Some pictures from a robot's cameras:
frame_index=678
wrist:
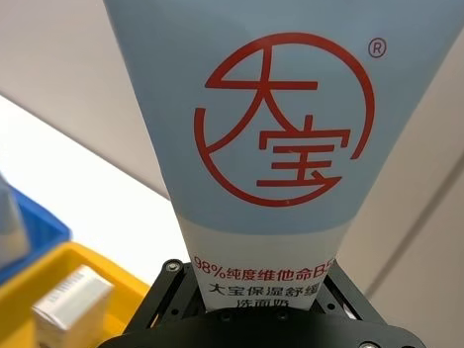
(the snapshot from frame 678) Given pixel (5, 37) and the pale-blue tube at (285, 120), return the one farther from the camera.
pixel (5, 37)
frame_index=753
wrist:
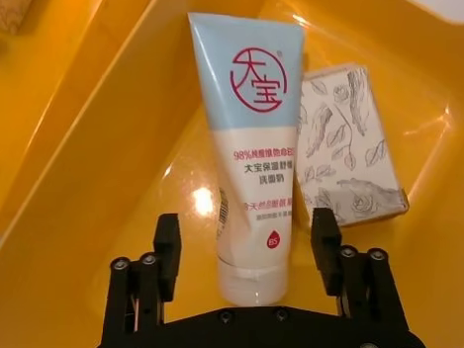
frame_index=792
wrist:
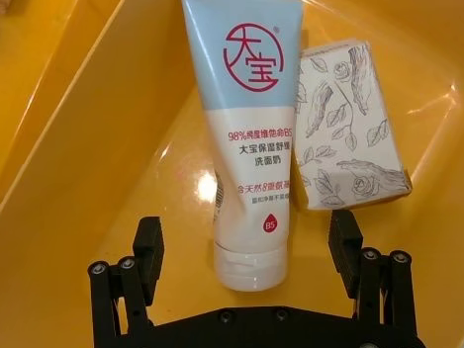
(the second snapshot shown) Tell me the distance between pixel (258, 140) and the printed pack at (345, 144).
2.4 in
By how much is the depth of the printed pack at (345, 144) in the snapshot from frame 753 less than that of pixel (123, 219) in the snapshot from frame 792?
1.7 in
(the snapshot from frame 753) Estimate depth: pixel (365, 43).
11.0 in
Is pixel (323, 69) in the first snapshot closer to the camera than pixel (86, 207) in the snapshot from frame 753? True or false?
true
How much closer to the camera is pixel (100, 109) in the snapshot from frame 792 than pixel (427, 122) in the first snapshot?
7.7 in
